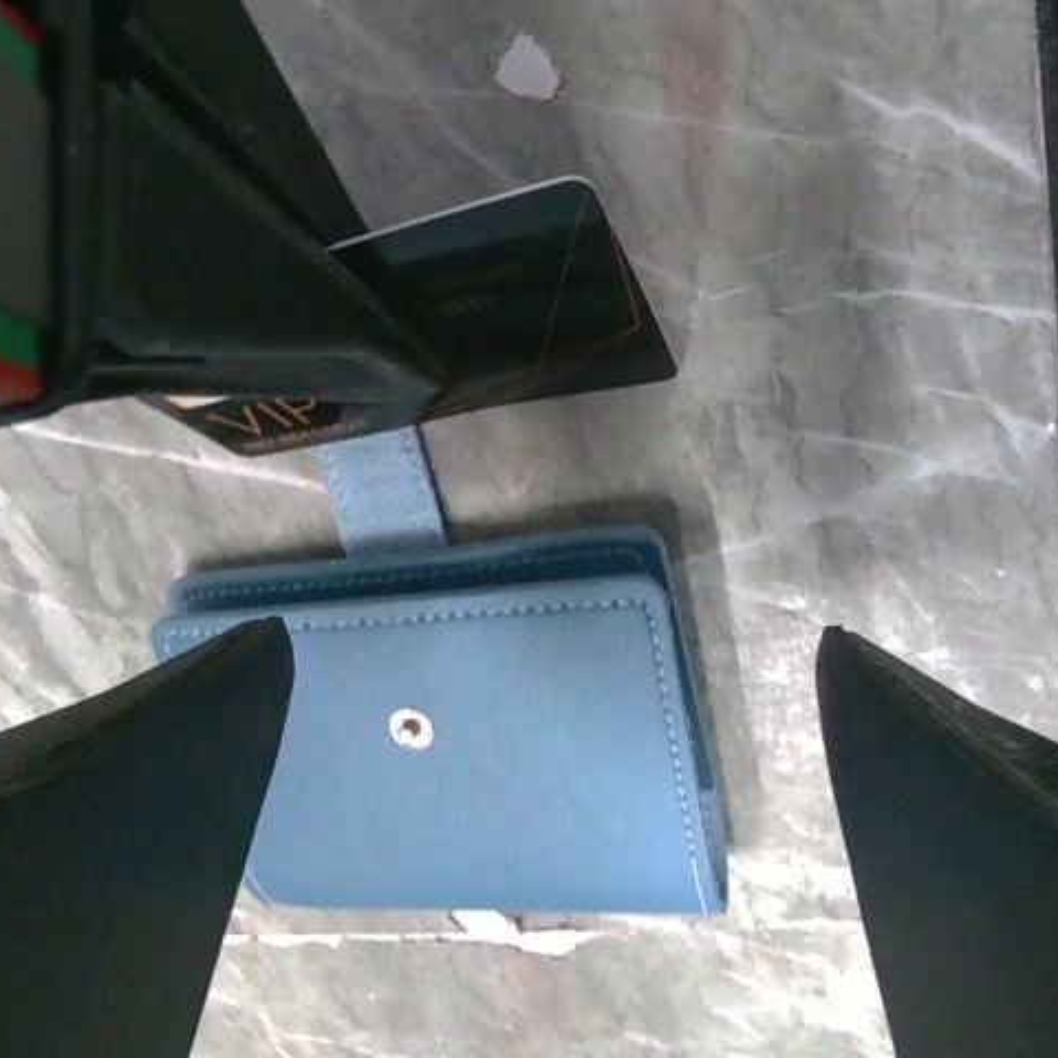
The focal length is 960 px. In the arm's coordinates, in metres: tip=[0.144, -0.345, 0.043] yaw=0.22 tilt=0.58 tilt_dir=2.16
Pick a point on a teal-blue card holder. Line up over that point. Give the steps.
Teal-blue card holder: pixel (474, 737)
Going straight down, the gripper lands at: (574, 610)
Gap right in the picture ≈ -0.020 m
Gap up in the picture ≈ -0.028 m
Picture right, in the arm's axes = (cos(yaw), sin(yaw)) = (cos(0.22), sin(0.22)) = (0.976, 0.218)
Picture up, in the arm's axes = (-sin(yaw), cos(yaw)) = (-0.218, 0.976)
Move = gap right × picture right + gap up × picture up = -0.020 × (0.976, 0.218) + (-0.028) × (-0.218, 0.976) = (-0.013, -0.032) m
Goal = tip + move = (0.144, -0.345) + (-0.013, -0.032) = (0.131, -0.377) m
Distance to move = √((-0.013)² + (-0.032)²) = 0.035 m
Already lined up (within 0.02 m)? 0.035 ≥ 0.02, so no
